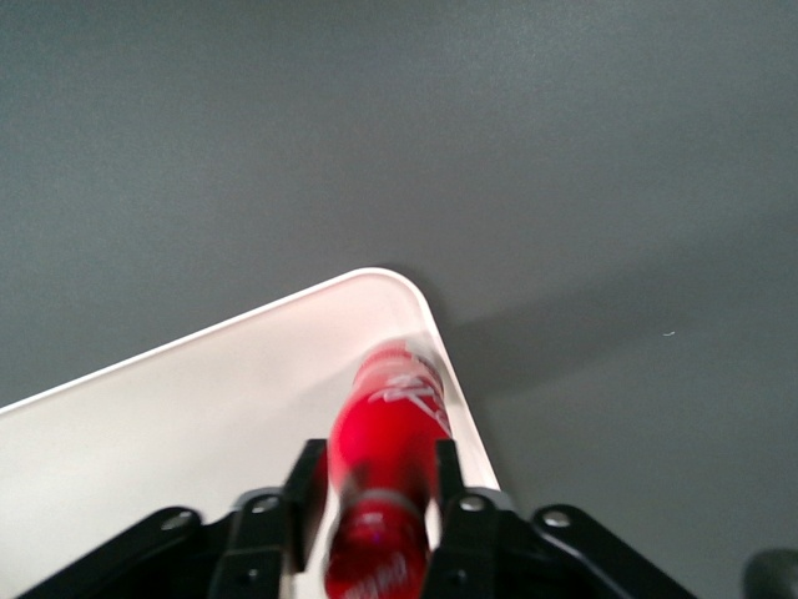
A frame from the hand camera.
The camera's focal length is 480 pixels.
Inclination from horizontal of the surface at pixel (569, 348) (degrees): 0
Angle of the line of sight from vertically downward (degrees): 14
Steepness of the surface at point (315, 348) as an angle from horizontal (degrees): 0
